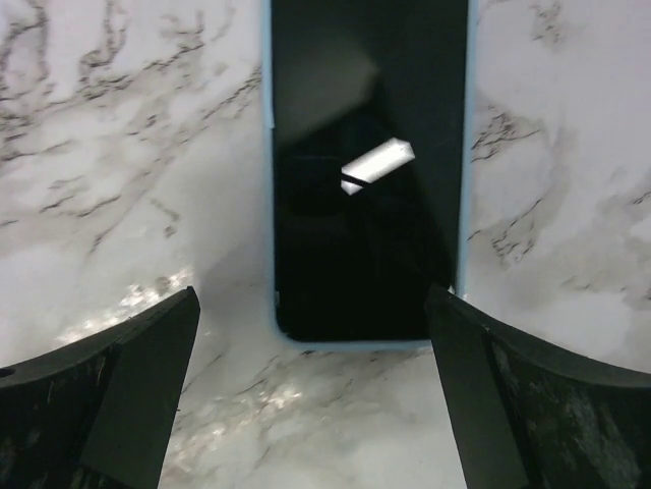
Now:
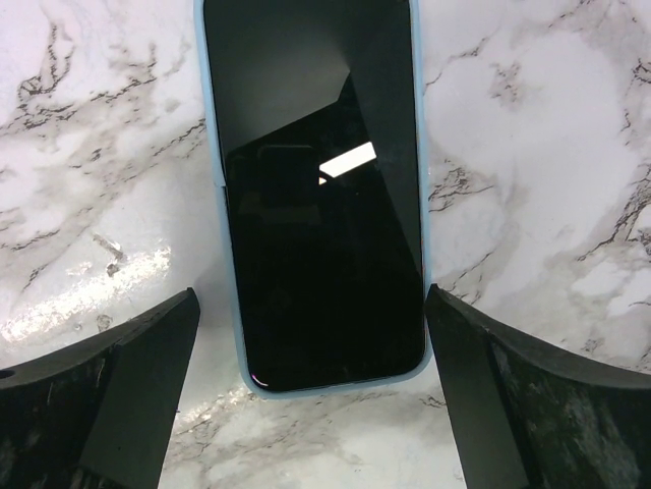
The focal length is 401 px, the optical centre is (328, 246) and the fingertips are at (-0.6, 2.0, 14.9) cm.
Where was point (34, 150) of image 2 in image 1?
[95, 120]
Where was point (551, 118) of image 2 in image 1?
[597, 56]
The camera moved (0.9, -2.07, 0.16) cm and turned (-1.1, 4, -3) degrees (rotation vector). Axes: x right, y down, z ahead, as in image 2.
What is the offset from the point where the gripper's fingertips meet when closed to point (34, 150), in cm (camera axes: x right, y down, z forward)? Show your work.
Same point in image 1: (95, 120)
Lens distortion: small
Corrected for the turn = (95, 120) rotated by (1.1, -4, 3) degrees = (62, 92)
Shift in y = 92 − 150 = -58 px
Pixels from centre = 92 − 246 = -154 px
Depth = (focal length × move down − pixels from centre × move ahead) / shift = (401 × (-2.07) − (-154) × 0.16) / (-58) = (-830.07 − (-24.64)) / (-58) = -805.43 / (-58) = 13.9 cm
Right of the camera ≈ -10.4 cm
Down from the camera ≈ -3.4 cm
Offset = (right, down, depth) − fingertips = (-10.4, -3.4, 13.9) − (-0.6, 2.0, 14.9) = (-9.8, -5.4, -1.0) cm
Between the fingers? no
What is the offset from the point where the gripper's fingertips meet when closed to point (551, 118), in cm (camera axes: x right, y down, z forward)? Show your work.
Same point in image 1: (597, 56)
Lens distortion: small
Corrected for the turn = (597, 56) rotated by (1.1, -4, 3) degrees = (570, 68)
Shift in y = 68 − 118 = -50 px
Pixels from centre = 68 − 246 = -178 px
Depth = (focal length × move down − pixels from centre × move ahead) / shift = (401 × (-2.07) − (-178) × 0.16) / (-50) = (-830.07 − (-28.48)) / (-50) = -801.59 / (-50) = 16.0 cm
Right of the camera = (x − centre x) × depth / focal length = (551 − 328) × 16.0 / 401 = 8.9 cm
Down from the camera = (y − centre y) × depth / focal length = (118 − 246) × 16.0 / 401 = -5.1 cm
Offset = (right, down, depth) − fingertips = (8.9, -5.1, 16.0) − (-0.6, 2.0, 14.9) = (9.5, -7.1, 1.1) cm
Between the fingers? no
